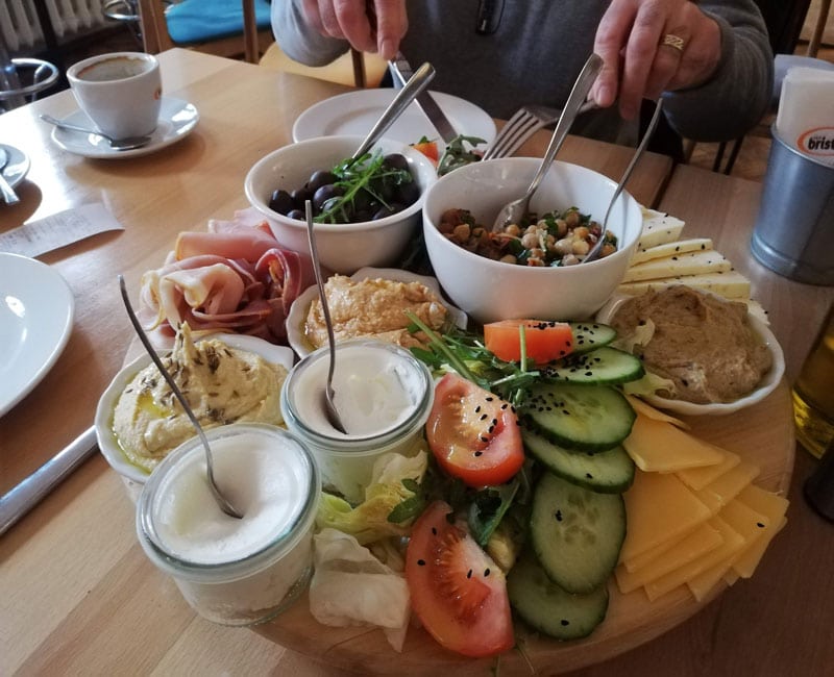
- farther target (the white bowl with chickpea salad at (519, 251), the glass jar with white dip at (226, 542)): white bowl with chickpea salad
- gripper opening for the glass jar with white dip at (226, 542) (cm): 8.1
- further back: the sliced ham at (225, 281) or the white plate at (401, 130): white plate
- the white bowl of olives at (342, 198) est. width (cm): 11.7
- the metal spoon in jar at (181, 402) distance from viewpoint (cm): 40.0
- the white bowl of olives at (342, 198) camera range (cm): 57.2
